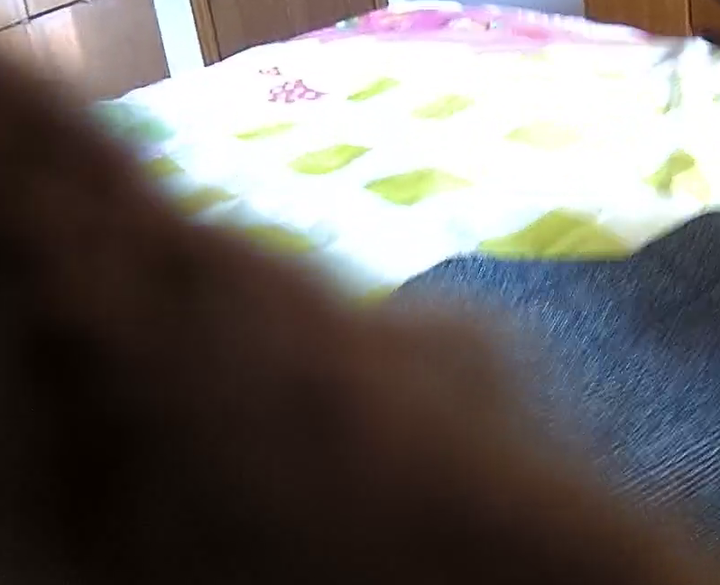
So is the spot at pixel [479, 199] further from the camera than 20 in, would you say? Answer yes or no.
No.
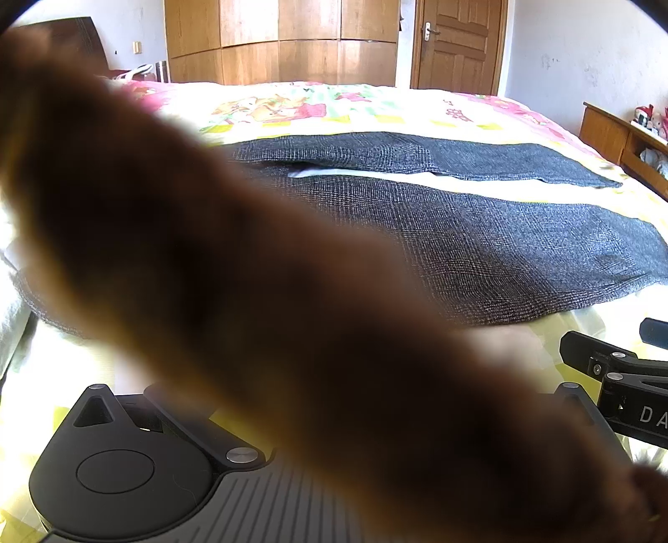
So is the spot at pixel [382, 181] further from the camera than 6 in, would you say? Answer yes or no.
Yes.
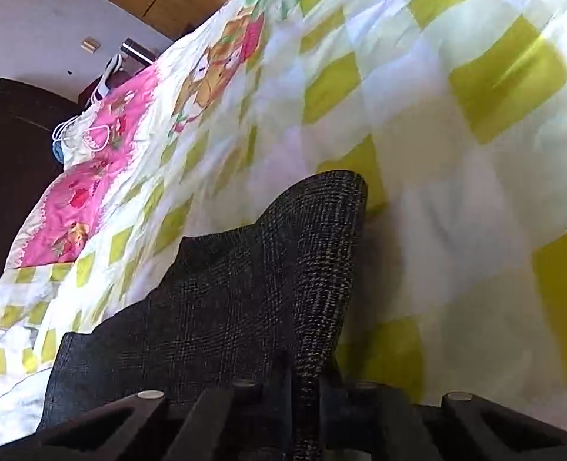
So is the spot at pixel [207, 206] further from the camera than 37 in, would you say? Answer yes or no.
No.
